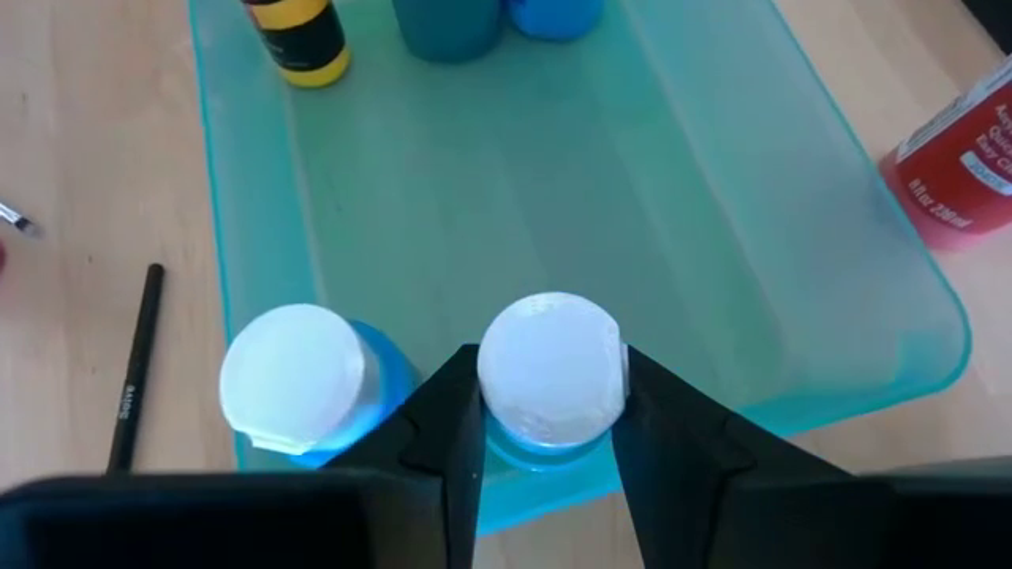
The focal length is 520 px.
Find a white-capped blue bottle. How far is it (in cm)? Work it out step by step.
Pixel: (547, 380)
Edge pixels: (479, 380), (626, 380)
Apparent size = 626 - 479 = 147 px
True size: about 2.5 cm
Depth = focal length * true size / apparent size = 520 * 2.5 / 147 = 8.8 cm
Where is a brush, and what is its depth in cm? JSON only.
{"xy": [136, 372], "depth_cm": 19.1}
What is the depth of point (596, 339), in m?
0.09
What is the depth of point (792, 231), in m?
0.21
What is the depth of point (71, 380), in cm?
19.4
